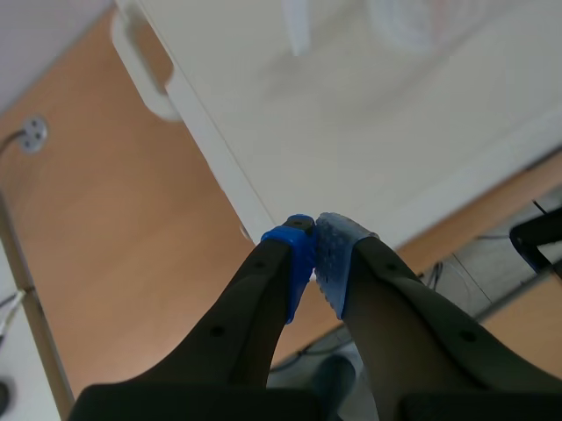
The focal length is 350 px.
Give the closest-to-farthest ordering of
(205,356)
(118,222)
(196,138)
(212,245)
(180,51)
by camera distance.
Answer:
(205,356), (196,138), (180,51), (212,245), (118,222)

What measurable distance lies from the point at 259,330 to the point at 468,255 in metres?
0.989

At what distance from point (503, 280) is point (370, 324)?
97.4 cm

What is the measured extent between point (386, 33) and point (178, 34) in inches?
6.91

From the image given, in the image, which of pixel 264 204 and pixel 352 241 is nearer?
pixel 352 241

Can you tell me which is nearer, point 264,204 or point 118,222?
point 264,204

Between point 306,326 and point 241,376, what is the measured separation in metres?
0.409

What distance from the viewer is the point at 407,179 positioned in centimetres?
22.1

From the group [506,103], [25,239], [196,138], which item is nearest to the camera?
[506,103]

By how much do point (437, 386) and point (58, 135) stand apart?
756 millimetres

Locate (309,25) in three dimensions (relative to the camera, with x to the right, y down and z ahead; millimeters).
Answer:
(20, -146, 260)

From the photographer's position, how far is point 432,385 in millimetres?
67

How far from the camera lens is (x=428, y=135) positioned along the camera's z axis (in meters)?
0.221

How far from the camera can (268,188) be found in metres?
0.248

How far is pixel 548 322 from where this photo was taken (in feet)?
1.181

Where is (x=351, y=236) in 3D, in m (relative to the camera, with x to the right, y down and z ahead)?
(0.021, 0.006, 0.109)

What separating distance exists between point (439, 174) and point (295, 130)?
0.102 m

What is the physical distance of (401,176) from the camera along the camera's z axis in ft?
0.728

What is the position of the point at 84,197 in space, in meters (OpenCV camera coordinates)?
(-0.348, -0.034, 0.600)

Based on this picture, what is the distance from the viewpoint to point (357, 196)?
0.750 feet

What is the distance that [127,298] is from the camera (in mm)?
541

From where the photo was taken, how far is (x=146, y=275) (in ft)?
1.777

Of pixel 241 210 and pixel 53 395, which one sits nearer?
pixel 241 210
